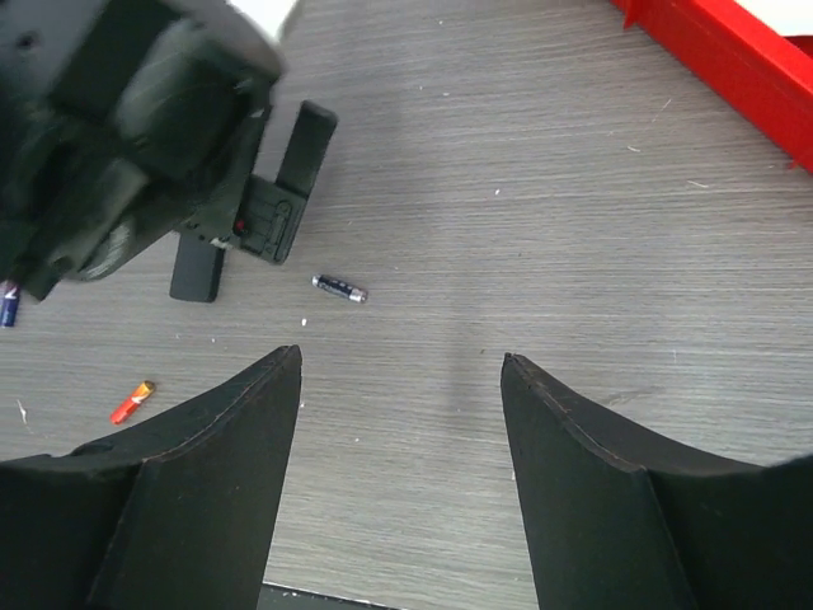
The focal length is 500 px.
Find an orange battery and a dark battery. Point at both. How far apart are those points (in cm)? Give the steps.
Orange battery: at (145, 390), depth: about 39.5 cm
Dark battery: at (325, 282), depth: about 37.2 cm
Difference across the image: about 17.1 cm
Depth difference = 39.5 - 37.2 = 2.3 cm
Straight-line distance = sqrt(difference across the image^2 + depth difference^2) = sqrt(17.1^2 + 2.3^2) = 17.3 cm
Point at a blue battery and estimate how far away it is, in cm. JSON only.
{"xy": [9, 310], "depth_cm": 45.0}
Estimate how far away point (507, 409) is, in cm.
14.3
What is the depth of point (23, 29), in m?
0.149
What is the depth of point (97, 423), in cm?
41.2
